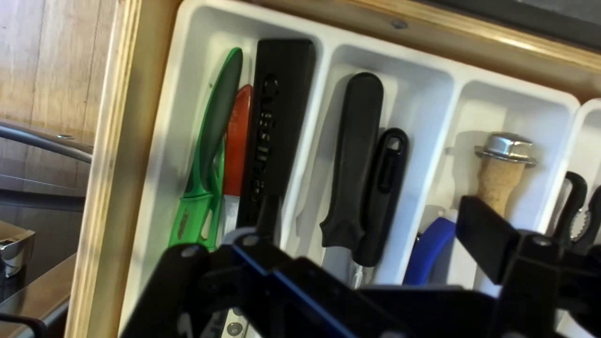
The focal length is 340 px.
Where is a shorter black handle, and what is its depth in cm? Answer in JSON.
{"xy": [387, 175], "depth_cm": 26.8}
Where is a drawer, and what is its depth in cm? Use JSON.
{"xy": [428, 43], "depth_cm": 22.1}
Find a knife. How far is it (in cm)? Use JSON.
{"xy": [199, 210], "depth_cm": 26.3}
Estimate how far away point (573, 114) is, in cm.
24.8
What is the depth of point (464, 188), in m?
0.291
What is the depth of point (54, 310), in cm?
23.9
